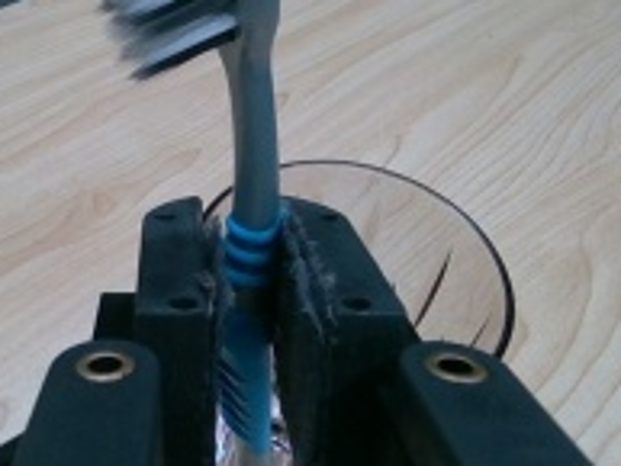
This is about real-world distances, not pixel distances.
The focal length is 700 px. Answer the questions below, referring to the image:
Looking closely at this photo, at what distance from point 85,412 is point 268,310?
4.2 cm

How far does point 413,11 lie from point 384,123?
0.390 ft

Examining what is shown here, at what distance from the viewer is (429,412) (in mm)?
69

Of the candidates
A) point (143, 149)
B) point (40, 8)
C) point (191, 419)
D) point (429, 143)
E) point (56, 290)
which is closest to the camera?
point (191, 419)

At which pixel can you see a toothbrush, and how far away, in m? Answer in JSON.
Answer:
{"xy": [249, 300], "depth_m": 0.100}

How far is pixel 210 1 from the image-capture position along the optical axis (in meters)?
0.081

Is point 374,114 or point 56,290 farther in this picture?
point 374,114

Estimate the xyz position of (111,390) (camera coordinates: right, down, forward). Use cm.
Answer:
(-2.0, 1.6, 6.7)

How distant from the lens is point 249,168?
0.301 ft

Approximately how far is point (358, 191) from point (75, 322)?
129 millimetres

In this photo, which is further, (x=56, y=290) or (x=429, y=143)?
(x=429, y=143)

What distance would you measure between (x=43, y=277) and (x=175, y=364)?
219 mm

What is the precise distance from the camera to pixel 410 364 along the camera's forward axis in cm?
7.6

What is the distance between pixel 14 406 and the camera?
237 mm

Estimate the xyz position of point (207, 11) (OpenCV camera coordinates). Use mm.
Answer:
(-12, -26, 80)

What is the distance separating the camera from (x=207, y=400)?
81 millimetres

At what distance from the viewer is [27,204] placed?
30.2 centimetres

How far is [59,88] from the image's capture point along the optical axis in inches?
14.14
